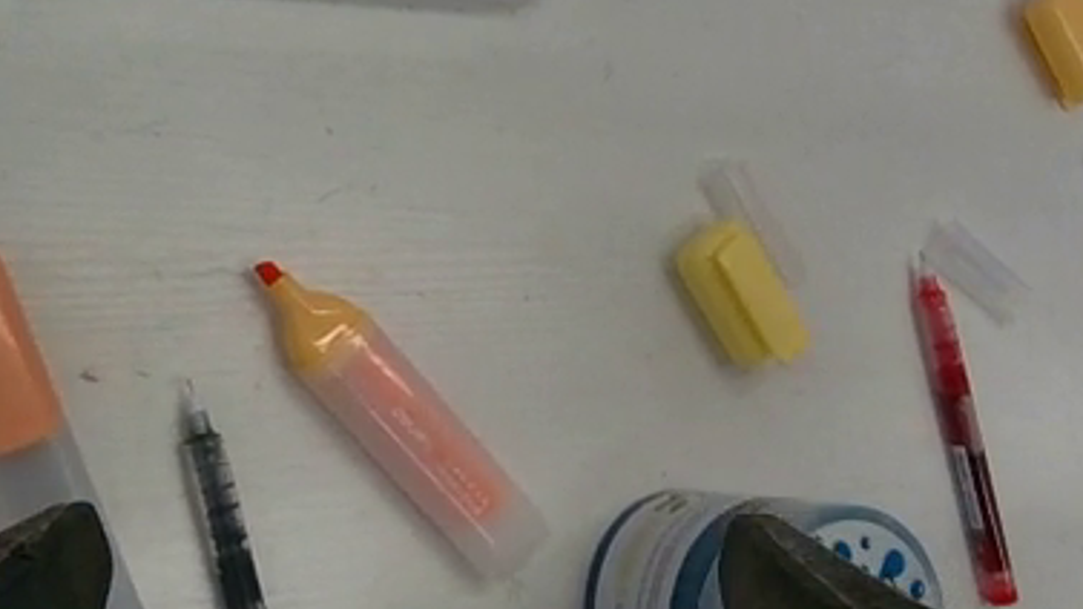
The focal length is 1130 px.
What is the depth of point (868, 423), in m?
0.364
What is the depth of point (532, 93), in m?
0.314
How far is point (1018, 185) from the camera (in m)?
0.395
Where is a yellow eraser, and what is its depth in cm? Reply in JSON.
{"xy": [1075, 41], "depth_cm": 38.6}
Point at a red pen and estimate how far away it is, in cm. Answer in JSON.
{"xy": [946, 372], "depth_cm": 37.3}
